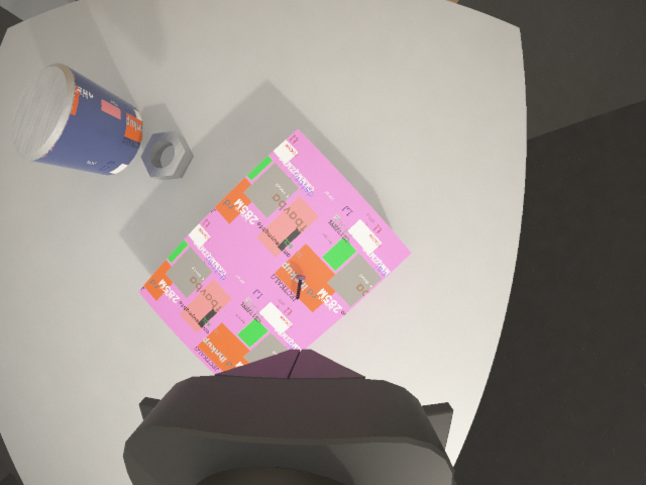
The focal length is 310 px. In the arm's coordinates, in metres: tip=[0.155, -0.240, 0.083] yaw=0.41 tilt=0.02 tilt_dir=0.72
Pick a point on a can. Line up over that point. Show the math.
Can: pixel (75, 123)
Where the gripper would land: (306, 310)
Gap right in the picture ≈ -0.155 m
Gap up in the picture ≈ 0.139 m
Picture right, in the arm's axes = (cos(yaw), sin(yaw)) = (cos(0.41), sin(0.41)) = (0.917, 0.399)
Picture up, in the arm's axes = (-sin(yaw), cos(yaw)) = (-0.399, 0.917)
Move = gap right · picture right + gap up · picture up = -0.155 · (0.917, 0.399) + 0.139 · (-0.399, 0.917) = (-0.198, 0.066) m
Target = tip + move = (0.155, -0.240) + (-0.198, 0.066) = (-0.043, -0.174) m
Length of the move = √((-0.198)² + 0.066²) = 0.209 m
Lined up to begin with (within 0.02 m)? 0.209 ≥ 0.02, so no
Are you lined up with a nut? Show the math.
Nut: pixel (156, 152)
Where the gripper would land: (306, 310)
Gap right in the picture ≈ -0.132 m
Gap up in the picture ≈ 0.133 m
Picture right, in the arm's axes = (cos(yaw), sin(yaw)) = (cos(0.41), sin(0.41)) = (0.917, 0.399)
Picture up, in the arm's axes = (-sin(yaw), cos(yaw)) = (-0.399, 0.917)
Move = gap right · picture right + gap up · picture up = -0.132 · (0.917, 0.399) + 0.133 · (-0.399, 0.917) = (-0.174, 0.069) m
Target = tip + move = (0.155, -0.240) + (-0.174, 0.069) = (-0.019, -0.171) m
Length of the move = √((-0.174)² + 0.069²) = 0.187 m
Lined up (within 0.02 m)? 0.187 ≥ 0.02, so no
